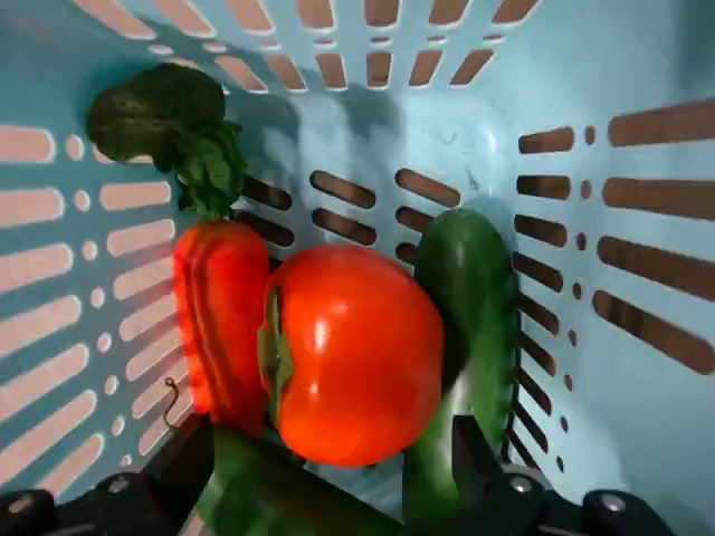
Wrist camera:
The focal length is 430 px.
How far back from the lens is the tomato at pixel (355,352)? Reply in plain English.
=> The camera sees the tomato at pixel (355,352) at a depth of 14.8 centimeters.
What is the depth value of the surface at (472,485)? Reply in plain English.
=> In this image, the depth of the surface at (472,485) is roughly 11.6 centimeters.
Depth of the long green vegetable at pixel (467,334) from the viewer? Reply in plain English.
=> In this image, the depth of the long green vegetable at pixel (467,334) is roughly 18.2 centimeters.
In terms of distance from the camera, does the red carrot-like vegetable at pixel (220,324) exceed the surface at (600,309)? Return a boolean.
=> True
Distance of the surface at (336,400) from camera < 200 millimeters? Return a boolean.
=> True
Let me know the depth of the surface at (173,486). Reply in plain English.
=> From the viewpoint of this photo, the surface at (173,486) is 11.1 centimeters away.
